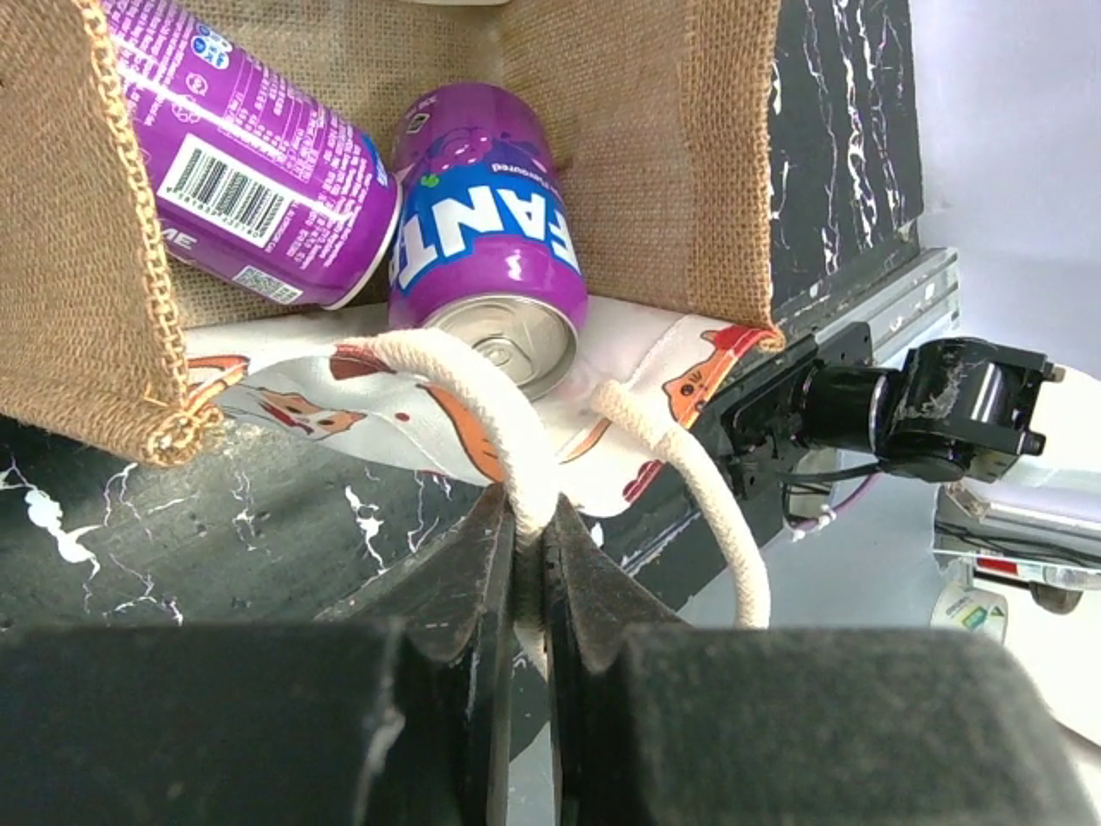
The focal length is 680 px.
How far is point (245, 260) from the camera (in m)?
0.20
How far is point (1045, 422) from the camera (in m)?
0.38
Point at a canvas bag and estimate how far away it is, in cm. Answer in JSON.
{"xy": [647, 90], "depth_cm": 22.3}
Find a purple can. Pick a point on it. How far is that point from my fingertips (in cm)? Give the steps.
Where the fingertips would meet: at (530, 503), depth ≈ 14.9 cm
Purple can: at (484, 262), depth ≈ 20.3 cm
Ahead = object depth - fingertip depth = 20.3 - 14.9 = 5.4 cm
Right of the fingertips ≈ -1.5 cm
Down from the fingertips ≈ -6.6 cm
Straight-line distance = √(ahead² + right² + down²) = √(5.4² + (-1.5)² + (-6.6)²) = 8.7 cm
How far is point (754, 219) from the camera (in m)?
0.20
